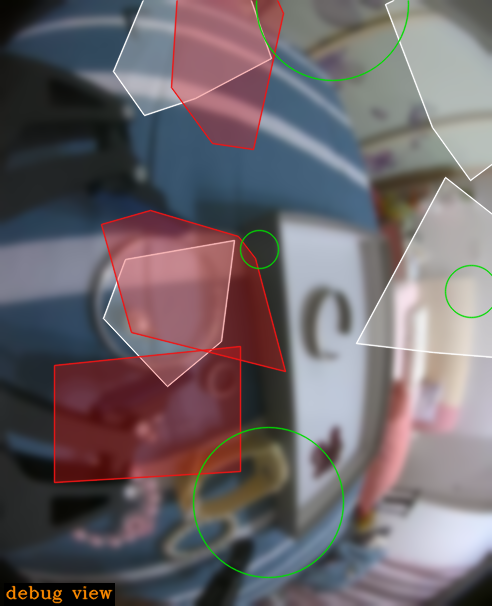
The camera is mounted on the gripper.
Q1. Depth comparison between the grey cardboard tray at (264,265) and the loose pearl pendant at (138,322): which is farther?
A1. The grey cardboard tray.

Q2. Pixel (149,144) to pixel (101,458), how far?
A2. Close to 15.9 cm.

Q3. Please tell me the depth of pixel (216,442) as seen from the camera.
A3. About 13.6 cm.

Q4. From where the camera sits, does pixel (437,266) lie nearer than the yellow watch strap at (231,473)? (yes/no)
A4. No

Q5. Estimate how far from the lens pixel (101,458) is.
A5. About 5.5 cm from the camera.

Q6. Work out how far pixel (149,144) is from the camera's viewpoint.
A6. It's about 10.8 cm away.

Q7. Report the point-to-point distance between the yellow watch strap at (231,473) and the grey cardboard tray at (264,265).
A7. Roughly 15.5 cm.

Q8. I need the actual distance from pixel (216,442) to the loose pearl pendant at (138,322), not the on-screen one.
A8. That's roughly 9.7 cm.

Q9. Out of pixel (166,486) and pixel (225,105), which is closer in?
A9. Pixel (166,486), it seems.

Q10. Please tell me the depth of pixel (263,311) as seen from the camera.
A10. I'd estimate 14.1 cm.

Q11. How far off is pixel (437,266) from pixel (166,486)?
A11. Around 223.6 cm, point to point.

